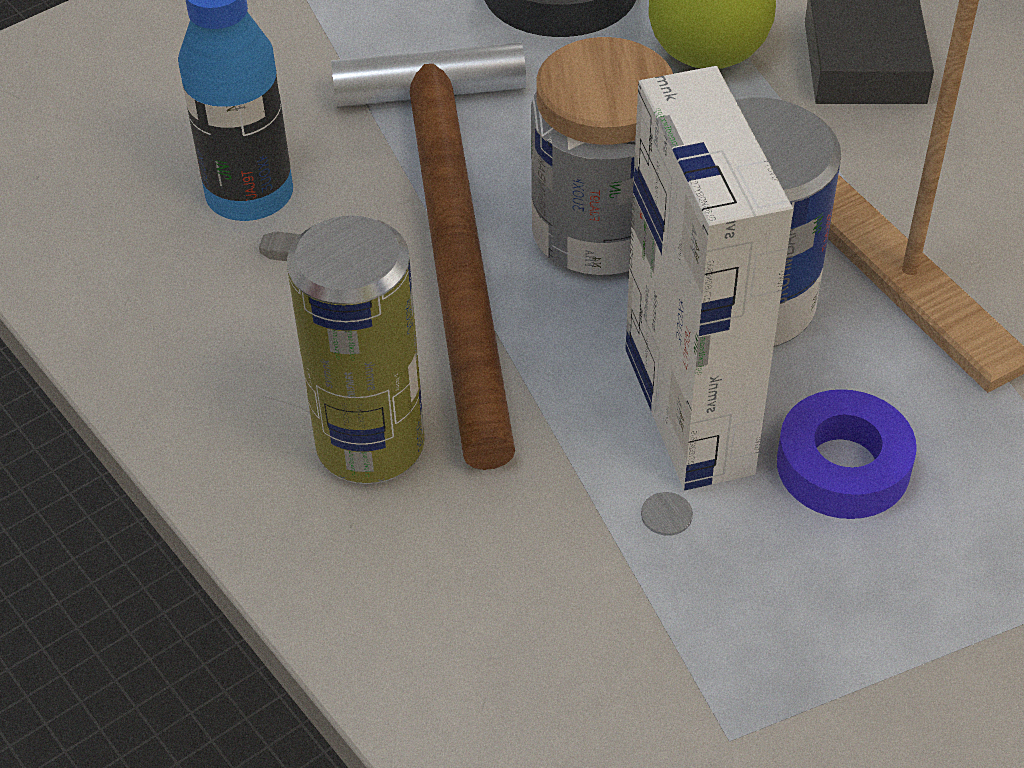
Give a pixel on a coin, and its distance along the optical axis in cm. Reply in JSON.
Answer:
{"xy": [666, 513], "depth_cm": 84.2}

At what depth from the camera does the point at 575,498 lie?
85.2 centimetres

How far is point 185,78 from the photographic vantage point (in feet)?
3.002

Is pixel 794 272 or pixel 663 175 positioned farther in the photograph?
pixel 794 272

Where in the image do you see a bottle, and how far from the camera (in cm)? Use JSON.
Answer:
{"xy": [235, 111], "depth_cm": 92.0}

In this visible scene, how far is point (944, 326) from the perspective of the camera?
0.903 metres

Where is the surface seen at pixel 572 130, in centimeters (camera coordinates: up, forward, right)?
(12.4, 87.3, 2.9)

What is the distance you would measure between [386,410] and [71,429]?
136.9 centimetres

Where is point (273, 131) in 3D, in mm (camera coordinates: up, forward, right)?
(133, 945, -126)

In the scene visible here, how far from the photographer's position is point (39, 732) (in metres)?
1.844

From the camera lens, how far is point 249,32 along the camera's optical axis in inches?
35.59

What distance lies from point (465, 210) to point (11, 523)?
1.225 metres

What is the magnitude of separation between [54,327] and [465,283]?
0.708 ft

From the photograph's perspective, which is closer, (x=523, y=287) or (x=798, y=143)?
(x=798, y=143)

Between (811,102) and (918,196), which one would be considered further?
(811,102)

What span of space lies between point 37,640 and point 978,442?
1302mm

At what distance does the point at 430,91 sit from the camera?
3.303 feet

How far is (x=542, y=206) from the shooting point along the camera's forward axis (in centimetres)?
92.5

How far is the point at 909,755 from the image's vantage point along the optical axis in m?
0.760
